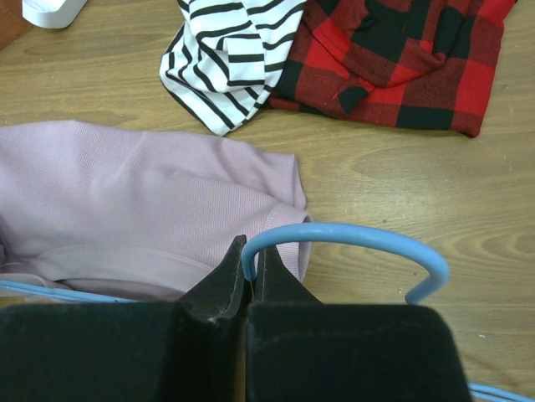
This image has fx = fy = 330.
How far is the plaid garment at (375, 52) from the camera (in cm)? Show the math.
True size ≈ 15.7 cm
Opposite edges: (293, 42), (494, 68)
Size in pixels = sqrt((494 - 293)^2 + (68 - 42)^2) = 203 px
Depth = focal length * true size / size in pixels = 330 * 15.7 / 203 = 25.5 cm
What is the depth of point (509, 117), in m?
0.26
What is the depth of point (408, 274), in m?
0.26
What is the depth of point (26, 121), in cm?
32.5
